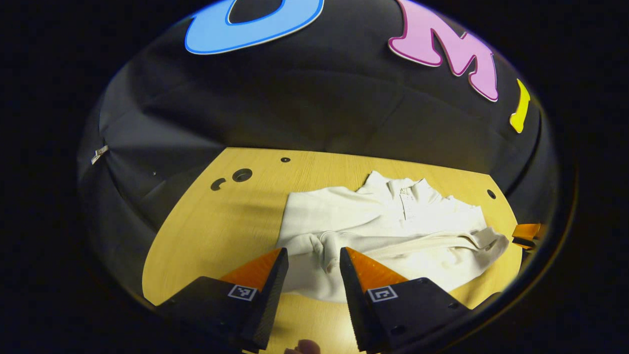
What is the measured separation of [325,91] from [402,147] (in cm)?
26.7

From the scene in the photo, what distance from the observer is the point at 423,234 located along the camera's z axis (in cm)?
24.4

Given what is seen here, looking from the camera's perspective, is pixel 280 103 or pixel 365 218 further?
pixel 280 103

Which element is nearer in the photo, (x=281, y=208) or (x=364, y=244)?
(x=364, y=244)

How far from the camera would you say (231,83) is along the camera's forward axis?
0.871ft

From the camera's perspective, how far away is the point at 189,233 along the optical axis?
0.242 m

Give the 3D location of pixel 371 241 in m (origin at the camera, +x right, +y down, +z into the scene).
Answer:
(0.091, 0.117, 0.225)

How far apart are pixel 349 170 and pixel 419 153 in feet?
0.737

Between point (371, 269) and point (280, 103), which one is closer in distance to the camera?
point (371, 269)

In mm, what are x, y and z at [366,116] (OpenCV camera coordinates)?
(118, -156, 324)

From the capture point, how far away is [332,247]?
208mm

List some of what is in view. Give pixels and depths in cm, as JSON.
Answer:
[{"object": "yellow wooden counter", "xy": [221, 231], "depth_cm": 25.9}, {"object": "cream-white soft cloth garment", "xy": [396, 231], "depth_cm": 25.7}]

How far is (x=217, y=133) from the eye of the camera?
0.422m

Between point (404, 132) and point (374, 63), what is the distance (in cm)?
21.0

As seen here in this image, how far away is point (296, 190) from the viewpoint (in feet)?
1.163

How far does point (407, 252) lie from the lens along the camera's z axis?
0.686 feet

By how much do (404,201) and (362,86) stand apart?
28.8cm

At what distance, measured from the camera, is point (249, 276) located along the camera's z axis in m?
0.081
